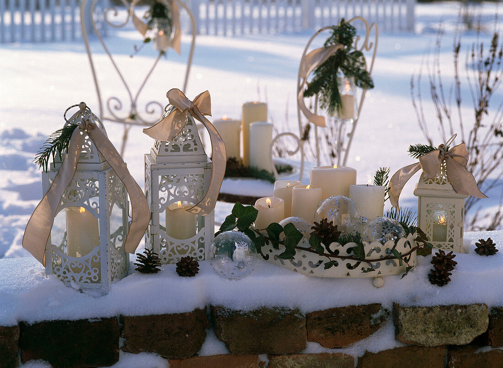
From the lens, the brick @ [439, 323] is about 1.7m away.
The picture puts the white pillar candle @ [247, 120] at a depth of 2.6m.
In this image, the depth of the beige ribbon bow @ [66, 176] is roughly 1.6m.
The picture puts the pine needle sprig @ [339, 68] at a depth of 2.3m.
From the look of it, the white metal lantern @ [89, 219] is 1.7m from the camera.
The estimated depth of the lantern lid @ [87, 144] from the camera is 1.6m.
